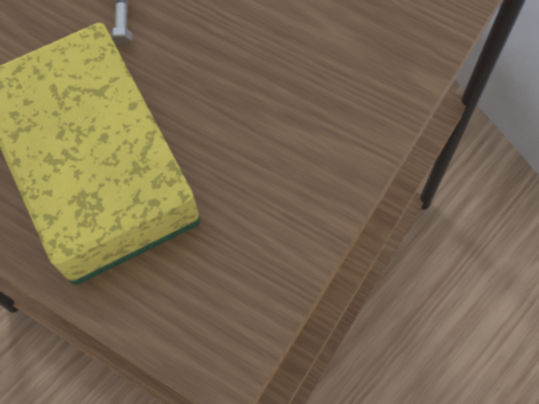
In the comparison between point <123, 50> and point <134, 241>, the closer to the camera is point <134, 241>.
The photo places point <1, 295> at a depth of 0.718 meters.
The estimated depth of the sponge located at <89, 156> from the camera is 0.326 meters.
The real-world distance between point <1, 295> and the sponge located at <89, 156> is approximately 0.440 meters.
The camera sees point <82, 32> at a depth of 0.347 meters.
